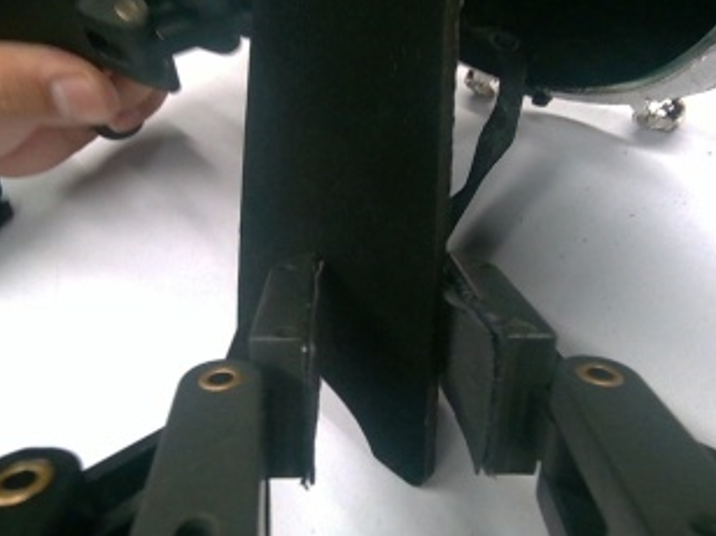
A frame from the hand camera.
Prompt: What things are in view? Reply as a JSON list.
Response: ["black gripper jaws", "flat black panel", "thin black strap", "human hand", "white surface", "dark rounded object with a pale rim"]

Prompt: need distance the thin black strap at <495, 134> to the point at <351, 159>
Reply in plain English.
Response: About 68 millimetres, straight-line.

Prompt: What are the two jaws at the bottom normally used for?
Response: They are normally used for gripping and holding objects.

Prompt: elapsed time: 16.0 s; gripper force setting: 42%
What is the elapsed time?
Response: The elapsed time is 16.0 s.

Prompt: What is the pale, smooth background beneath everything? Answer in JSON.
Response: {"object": "white surface"}

